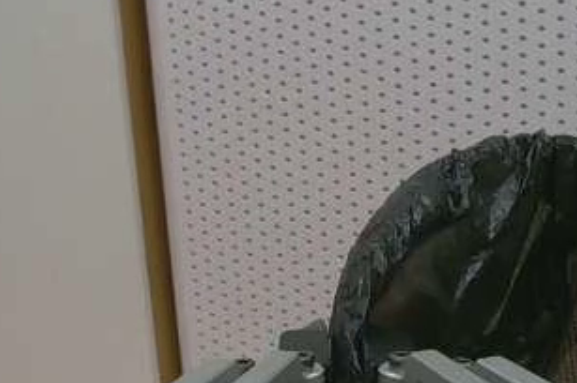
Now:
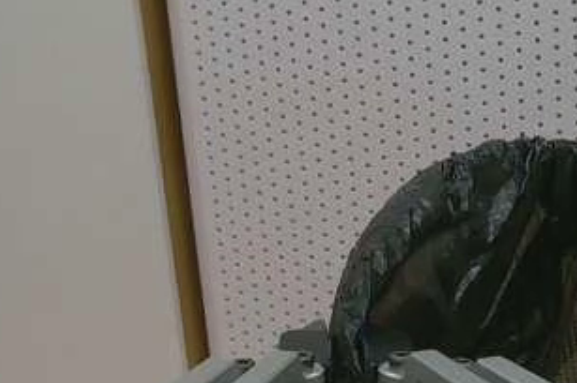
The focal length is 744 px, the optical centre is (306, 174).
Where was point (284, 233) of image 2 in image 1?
[254, 231]
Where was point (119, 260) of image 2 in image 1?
[93, 252]
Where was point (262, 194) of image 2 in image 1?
[233, 192]
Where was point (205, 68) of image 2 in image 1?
[180, 66]
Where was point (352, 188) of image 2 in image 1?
[321, 189]
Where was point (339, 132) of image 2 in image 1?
[309, 133]
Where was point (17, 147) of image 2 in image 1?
out of view
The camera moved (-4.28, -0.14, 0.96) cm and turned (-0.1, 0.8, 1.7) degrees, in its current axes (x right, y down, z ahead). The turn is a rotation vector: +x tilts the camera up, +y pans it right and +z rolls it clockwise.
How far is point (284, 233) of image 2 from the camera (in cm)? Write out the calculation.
Match in image 1: (254, 231)
Lens distortion: small
Corrected for the turn = (254, 231) rotated by (0.1, -0.8, -1.7) degrees = (245, 231)
Parallax in x = 245 − 284 = -39 px
Pixels from centre = 245 − 306 = -61 px
Depth = (focal length × move right − pixels from centre × move ahead) ÷ parallax = (744 × (-4.28) − (-61) × 0.96) ÷ (-39) = (-3184.32 − (-58.56)) ÷ (-39) = -3125.76 ÷ (-39) = 80.1 cm
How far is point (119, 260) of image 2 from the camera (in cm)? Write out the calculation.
Match in image 1: (93, 252)
Lens distortion: small
Corrected for the turn = (93, 252) rotated by (0.1, -0.8, -1.7) degrees = (84, 257)
Parallax in x = 84 − 119 = -35 px
Pixels from centre = 84 − 306 = -222 px
Depth = (focal length × move right − pixels from centre × move ahead) ÷ parallax = (744 × (-4.28) − (-222) × 0.96) ÷ (-35) = (-3184.32 − (-213.12)) ÷ (-35) = -2971.2 ÷ (-35) = 84.9 cm
